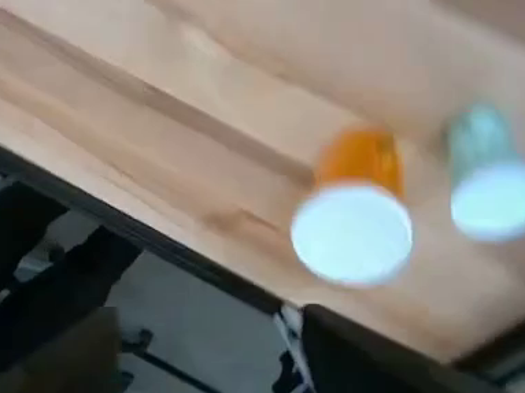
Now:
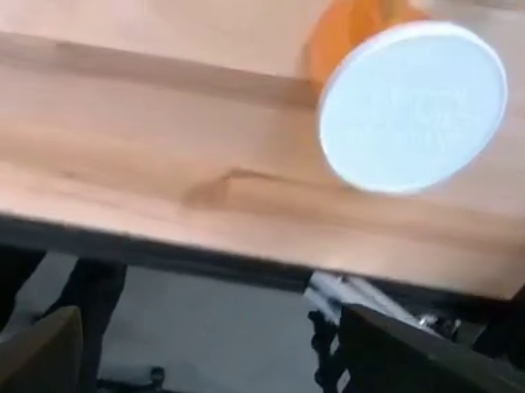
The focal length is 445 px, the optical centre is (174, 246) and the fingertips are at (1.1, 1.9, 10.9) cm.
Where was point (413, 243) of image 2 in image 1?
[365, 307]
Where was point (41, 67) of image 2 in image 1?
[130, 96]
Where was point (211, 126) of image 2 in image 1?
[238, 176]
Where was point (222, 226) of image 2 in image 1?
[227, 249]
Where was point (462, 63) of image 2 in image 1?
[389, 227]
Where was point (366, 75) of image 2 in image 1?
[330, 207]
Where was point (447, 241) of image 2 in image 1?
[390, 315]
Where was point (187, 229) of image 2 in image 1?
[199, 240]
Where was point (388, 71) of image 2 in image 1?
[345, 210]
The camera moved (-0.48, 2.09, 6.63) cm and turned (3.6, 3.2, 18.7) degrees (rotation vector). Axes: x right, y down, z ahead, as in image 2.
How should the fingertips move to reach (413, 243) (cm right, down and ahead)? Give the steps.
In image 1: (365, 307)
Lens distortion: small
With the camera's turn undone = (365, 307) rotated by (-3.6, -3.2, -18.7) degrees = (351, 274)
Disparity in x = 351 - 413 = -62 px
Pixels from centre = 351 - 174 = 177 px
Depth = (focal length * move right - pixels from centre * move ahead) / disparity = (445 * (-0.48) - 177 * 6.63) / (-62) = (-213.6 - 1173.51) / (-62) = -1387.11 / (-62) = 22.4 cm
Right of the camera = (x - centre x) * depth / focal length = (413 - 174) * 22.4 / 445 = 12.0 cm
Down from the camera = (y - centre y) * depth / focal length = (243 - 246) * 22.4 / 445 = -0.2 cm
Offset = (right, down, depth) - fingertips = (12.0, -0.2, 22.4) - (1.1, 1.9, 10.9) = (10.9, -2.1, 11.5) cm
If I closed now, would that point be between the fingertips? no
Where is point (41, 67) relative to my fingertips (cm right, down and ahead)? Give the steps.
In image 1: (130, 96)
Lens distortion: small
With the camera's turn undone = (130, 96) rotated by (-3.6, -3.2, -18.7) degrees = (65, 150)
Disparity in y = 150 - 67 = 83 px
Pixels from centre = 150 - 246 = -96 px
Depth = (focal length * move down - pixels from centre * move ahead) / disparity = (445 * 2.09 - (-96) * 6.63) / 83 = (930.05 - (-636.48)) / 83 = 1566.53 / 83 = 18.9 cm
Right of the camera = (x - centre x) * depth / focal length = (41 - 174) * 18.9 / 445 = -5.6 cm
Down from the camera = (y - centre y) * depth / focal length = (67 - 246) * 18.9 / 445 = -7.6 cm
Offset = (right, down, depth) - fingertips = (-5.6, -7.6, 18.9) - (1.1, 1.9, 10.9) = (-6.7, -9.5, 8.0) cm
If I closed now, would that point be between the fingertips? no
